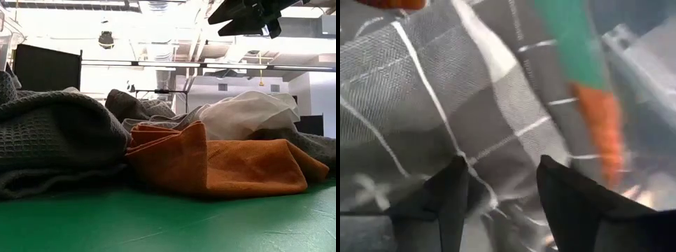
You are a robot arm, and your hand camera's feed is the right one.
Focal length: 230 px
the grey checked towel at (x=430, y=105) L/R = left
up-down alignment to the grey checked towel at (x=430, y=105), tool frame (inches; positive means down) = -1.2
